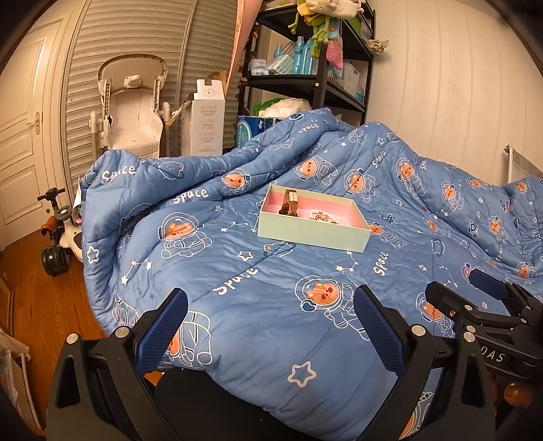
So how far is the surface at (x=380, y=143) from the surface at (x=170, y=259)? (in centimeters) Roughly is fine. I get 62 cm.
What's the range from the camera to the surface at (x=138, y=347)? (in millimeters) I'd say 57 mm.
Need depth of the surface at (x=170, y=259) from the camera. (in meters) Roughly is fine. It's about 0.26 m away.
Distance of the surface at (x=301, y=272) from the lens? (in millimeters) The camera is 294 mm from the surface at (x=301, y=272).
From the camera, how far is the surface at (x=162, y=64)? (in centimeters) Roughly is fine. About 91 cm from the camera.
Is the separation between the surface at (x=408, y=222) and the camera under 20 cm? No
